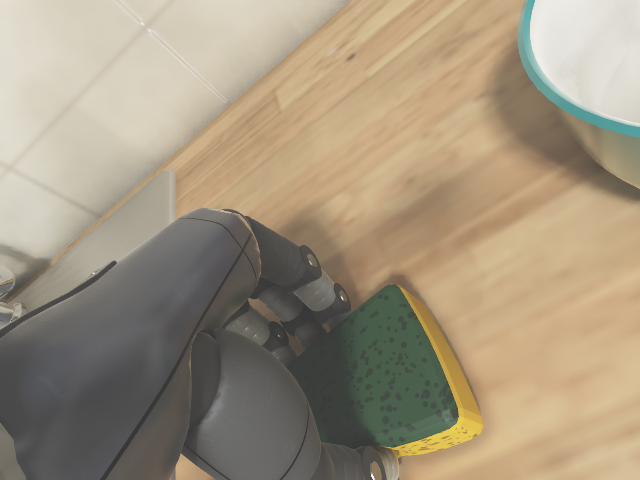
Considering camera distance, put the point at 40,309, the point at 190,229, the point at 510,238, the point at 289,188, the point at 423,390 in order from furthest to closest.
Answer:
the point at 289,188 → the point at 510,238 → the point at 423,390 → the point at 190,229 → the point at 40,309

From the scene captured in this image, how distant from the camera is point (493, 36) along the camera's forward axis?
26.0 centimetres

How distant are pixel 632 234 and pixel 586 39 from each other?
79 millimetres

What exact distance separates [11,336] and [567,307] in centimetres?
17.5

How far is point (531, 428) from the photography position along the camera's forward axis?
0.511ft

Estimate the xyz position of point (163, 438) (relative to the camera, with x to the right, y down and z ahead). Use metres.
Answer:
(-0.028, 0.035, 0.077)

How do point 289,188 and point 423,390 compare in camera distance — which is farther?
point 289,188

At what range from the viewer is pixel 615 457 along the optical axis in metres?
0.139

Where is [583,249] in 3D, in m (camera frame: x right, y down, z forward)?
(0.105, 0.004, 0.174)

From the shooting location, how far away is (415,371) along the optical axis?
0.156 m

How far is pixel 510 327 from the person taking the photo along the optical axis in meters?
0.176

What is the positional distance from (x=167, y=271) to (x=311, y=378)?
0.329 feet

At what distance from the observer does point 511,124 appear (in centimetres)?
22.2

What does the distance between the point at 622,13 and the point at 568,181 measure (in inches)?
2.69

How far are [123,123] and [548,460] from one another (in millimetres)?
427

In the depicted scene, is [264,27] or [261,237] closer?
[261,237]

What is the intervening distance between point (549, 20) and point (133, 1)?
323mm

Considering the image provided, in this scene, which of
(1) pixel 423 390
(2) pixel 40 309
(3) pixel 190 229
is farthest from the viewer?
(1) pixel 423 390

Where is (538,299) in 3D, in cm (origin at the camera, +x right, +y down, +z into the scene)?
(8.8, 2.4, 17.5)

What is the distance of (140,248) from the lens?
0.113 meters

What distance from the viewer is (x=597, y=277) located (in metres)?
0.166

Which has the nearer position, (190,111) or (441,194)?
(441,194)

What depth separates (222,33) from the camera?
1.255 feet
